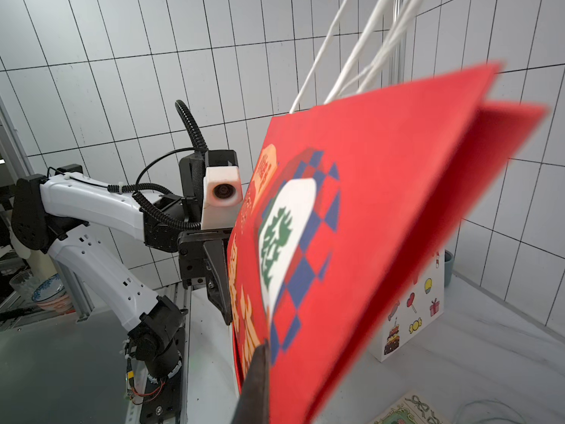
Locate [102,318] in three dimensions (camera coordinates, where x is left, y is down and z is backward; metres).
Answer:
(0.500, 0.273, -0.679)

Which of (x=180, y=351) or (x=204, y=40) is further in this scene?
(x=204, y=40)

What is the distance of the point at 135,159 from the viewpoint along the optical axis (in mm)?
632

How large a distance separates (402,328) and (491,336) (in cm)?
17.9

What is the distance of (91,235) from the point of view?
0.44 metres

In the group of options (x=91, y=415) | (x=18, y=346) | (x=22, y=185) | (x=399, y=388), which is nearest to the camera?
(x=399, y=388)

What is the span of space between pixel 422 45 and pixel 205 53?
56.1 centimetres

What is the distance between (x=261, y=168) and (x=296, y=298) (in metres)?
0.11

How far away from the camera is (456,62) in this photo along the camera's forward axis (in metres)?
0.62

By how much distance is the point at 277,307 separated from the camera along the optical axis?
0.08 m

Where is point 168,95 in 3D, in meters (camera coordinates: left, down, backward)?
(0.282, -0.266, -0.612)

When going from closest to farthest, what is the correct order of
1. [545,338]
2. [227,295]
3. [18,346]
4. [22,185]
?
[227,295]
[22,185]
[545,338]
[18,346]

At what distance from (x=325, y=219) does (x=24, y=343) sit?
0.93 meters

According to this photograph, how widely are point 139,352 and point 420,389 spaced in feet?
1.63

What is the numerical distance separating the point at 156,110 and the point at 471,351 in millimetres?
830

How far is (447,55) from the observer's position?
2.076ft

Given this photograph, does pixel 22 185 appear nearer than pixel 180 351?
Yes

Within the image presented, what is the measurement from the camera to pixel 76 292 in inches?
26.34

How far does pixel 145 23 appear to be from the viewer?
0.55 metres

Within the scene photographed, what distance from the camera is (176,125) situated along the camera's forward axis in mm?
639

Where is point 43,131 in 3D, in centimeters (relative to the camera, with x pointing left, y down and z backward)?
(54.8, -17.2, -55.3)

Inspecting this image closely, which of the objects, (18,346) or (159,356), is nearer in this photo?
(159,356)

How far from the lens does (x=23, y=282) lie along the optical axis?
0.74 meters
